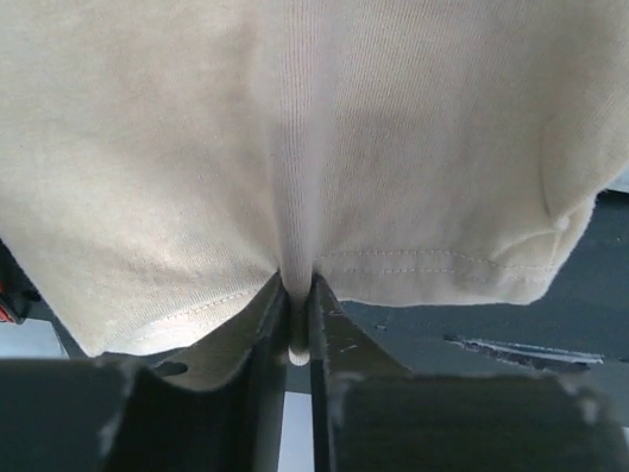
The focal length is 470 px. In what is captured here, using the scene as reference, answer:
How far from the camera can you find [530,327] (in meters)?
0.164

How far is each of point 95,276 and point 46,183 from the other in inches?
1.42

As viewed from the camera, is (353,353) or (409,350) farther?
(409,350)

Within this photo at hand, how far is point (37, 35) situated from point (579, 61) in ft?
0.383

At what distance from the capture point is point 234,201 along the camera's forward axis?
12.1 centimetres

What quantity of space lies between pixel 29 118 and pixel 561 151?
0.419ft

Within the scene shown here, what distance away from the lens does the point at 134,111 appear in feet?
0.353

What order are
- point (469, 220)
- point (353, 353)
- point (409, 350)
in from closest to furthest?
point (353, 353), point (469, 220), point (409, 350)

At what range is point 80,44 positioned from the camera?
0.098 m

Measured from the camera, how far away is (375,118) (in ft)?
0.359

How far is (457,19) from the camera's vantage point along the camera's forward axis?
9.6 centimetres

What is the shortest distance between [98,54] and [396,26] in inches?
2.52

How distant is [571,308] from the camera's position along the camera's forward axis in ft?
0.514

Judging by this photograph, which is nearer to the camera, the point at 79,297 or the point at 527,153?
the point at 527,153

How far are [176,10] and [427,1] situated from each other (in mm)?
51

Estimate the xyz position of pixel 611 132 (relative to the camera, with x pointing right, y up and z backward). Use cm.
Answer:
(6.9, 2.4, -10.6)

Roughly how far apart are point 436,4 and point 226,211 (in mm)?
69

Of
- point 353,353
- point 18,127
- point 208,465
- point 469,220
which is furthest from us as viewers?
point 469,220

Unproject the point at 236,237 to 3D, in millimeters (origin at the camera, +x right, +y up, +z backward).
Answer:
(-21, 0, -126)

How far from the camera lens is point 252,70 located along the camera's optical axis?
102 millimetres

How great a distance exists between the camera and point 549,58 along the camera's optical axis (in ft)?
0.332

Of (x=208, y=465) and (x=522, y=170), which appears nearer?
(x=208, y=465)

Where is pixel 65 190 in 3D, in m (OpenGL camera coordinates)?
(-0.066, 0.012, -0.124)
